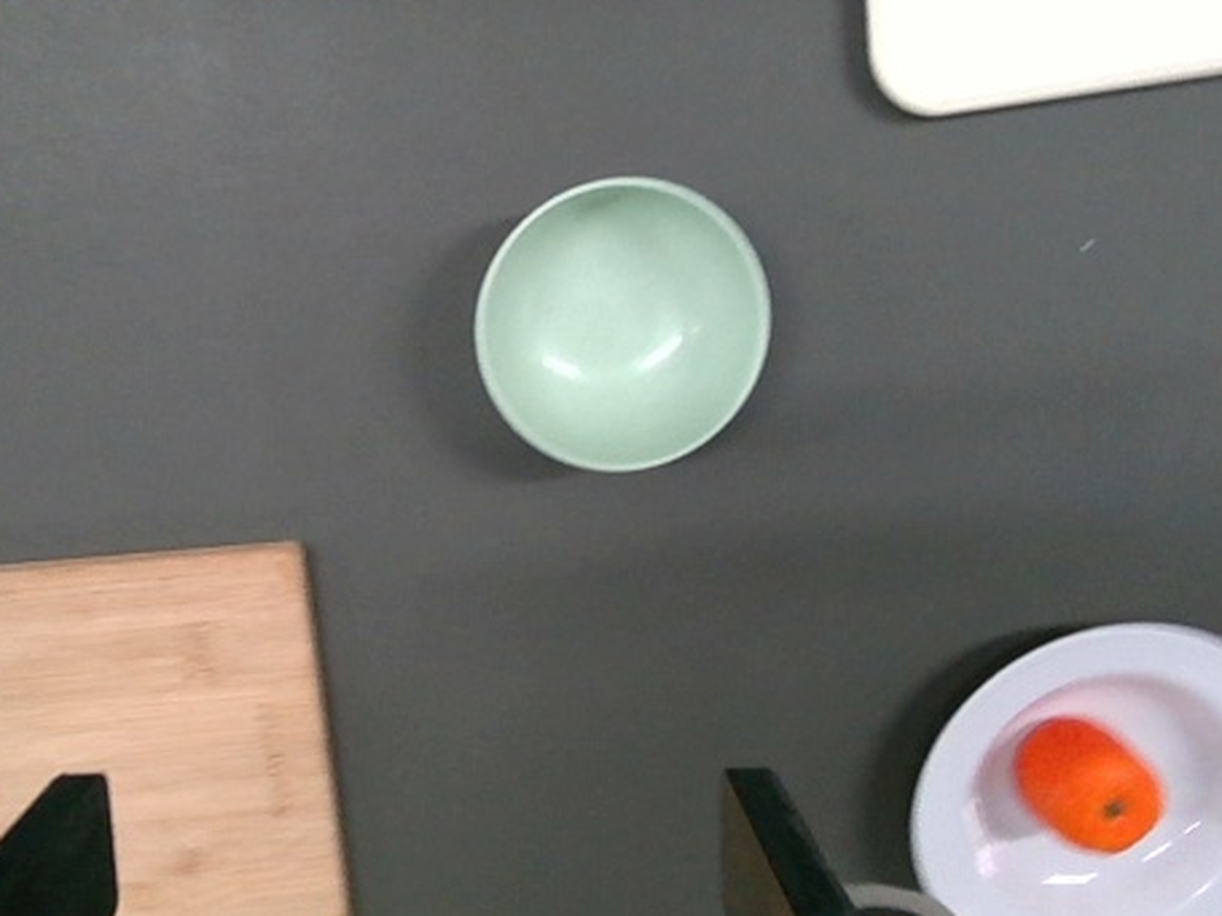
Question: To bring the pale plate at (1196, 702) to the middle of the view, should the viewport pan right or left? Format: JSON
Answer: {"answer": "right"}

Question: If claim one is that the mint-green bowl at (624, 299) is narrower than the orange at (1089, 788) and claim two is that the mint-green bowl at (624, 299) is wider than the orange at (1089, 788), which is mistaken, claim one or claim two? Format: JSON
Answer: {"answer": "claim one"}

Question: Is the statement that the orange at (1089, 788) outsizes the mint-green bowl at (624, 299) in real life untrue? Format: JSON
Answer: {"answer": "yes"}

